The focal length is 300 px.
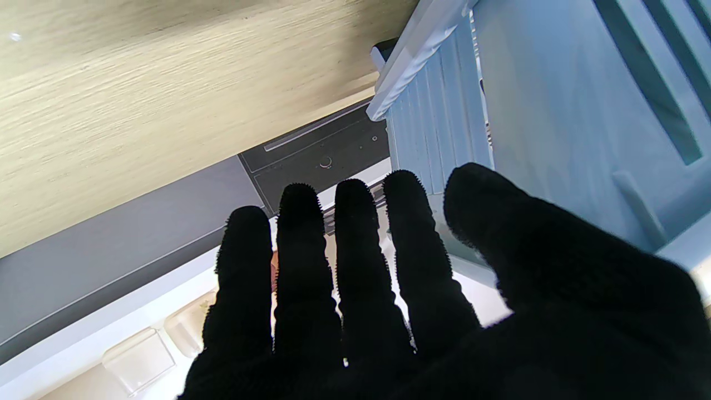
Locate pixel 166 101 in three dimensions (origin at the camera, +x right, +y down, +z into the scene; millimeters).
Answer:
(-143, -74, 230)

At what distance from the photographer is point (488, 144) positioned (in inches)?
6.68

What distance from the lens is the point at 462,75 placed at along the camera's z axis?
17.9cm

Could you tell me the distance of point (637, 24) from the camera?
0.118 m

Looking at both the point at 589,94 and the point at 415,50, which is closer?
the point at 589,94

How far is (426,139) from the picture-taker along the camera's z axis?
0.815 feet

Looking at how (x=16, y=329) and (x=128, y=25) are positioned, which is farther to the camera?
(x=16, y=329)

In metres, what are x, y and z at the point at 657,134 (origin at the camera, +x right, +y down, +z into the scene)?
(0.118, -0.026, 0.114)

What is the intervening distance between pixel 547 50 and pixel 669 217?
8.0cm

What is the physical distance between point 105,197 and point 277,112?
229 millimetres

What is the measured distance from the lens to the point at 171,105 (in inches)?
9.44

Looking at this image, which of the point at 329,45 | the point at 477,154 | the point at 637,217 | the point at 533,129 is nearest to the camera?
the point at 637,217

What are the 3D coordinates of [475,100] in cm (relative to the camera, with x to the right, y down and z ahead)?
(6.9, -5.7, 17.3)

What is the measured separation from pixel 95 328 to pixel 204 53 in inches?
18.17

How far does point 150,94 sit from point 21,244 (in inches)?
14.24

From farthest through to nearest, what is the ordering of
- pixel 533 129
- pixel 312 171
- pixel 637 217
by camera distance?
1. pixel 312 171
2. pixel 533 129
3. pixel 637 217

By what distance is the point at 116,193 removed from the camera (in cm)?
36.9

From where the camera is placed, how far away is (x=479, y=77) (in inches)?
6.48

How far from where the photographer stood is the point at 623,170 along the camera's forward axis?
0.371 ft

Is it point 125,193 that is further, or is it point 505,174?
point 125,193

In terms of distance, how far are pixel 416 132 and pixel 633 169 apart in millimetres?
170

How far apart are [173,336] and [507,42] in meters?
0.545

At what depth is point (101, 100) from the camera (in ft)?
0.635
